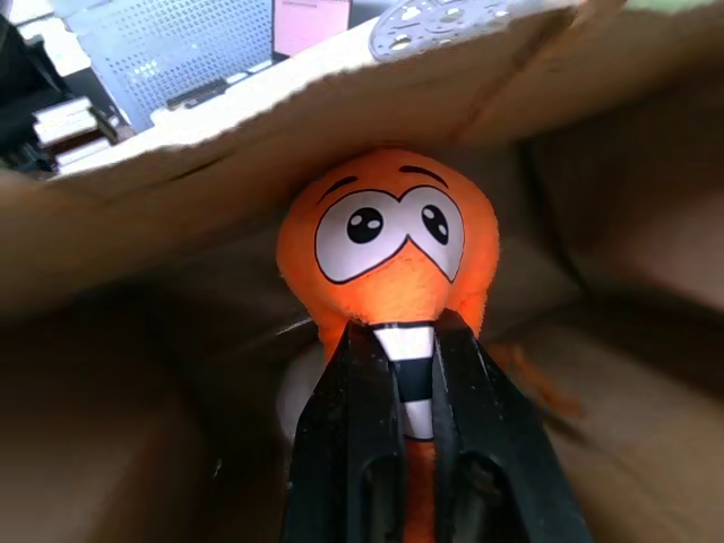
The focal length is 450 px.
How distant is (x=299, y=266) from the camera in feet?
0.335

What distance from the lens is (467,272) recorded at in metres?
0.099

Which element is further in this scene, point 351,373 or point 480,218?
point 480,218

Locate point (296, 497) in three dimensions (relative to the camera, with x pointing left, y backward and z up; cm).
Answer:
(0.8, -6.1, -3.1)

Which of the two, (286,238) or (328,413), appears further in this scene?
(286,238)

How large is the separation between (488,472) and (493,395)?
13 millimetres

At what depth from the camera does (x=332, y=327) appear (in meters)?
0.099

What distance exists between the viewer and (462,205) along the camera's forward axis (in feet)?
0.328

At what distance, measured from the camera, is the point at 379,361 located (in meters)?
0.078

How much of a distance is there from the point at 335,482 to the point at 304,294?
0.163ft

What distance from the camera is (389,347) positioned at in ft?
0.267

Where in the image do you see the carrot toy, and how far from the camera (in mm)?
(390, 243), 88 mm

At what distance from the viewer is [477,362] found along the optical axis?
76mm

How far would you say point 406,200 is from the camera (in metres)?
0.093

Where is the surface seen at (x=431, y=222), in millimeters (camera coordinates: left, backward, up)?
(-16, -92, 10)

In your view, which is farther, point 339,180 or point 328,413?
point 339,180

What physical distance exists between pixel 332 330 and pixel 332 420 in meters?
0.031
